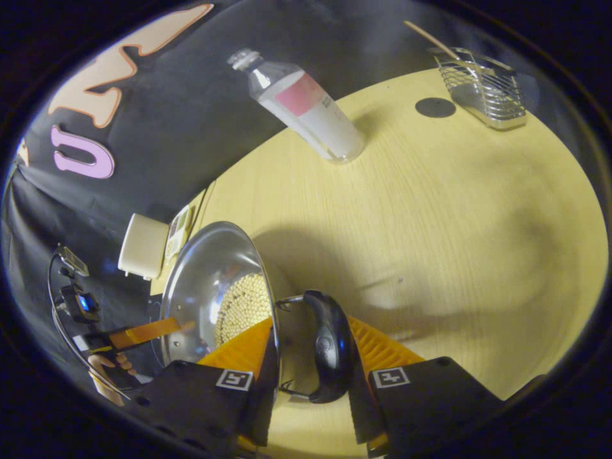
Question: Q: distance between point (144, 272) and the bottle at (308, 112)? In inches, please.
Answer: 27.8 inches

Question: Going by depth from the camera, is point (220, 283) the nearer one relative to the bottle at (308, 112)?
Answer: no

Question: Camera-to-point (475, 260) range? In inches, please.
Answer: 4.4 inches

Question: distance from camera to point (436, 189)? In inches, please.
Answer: 6.0 inches

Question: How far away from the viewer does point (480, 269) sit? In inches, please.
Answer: 4.2 inches

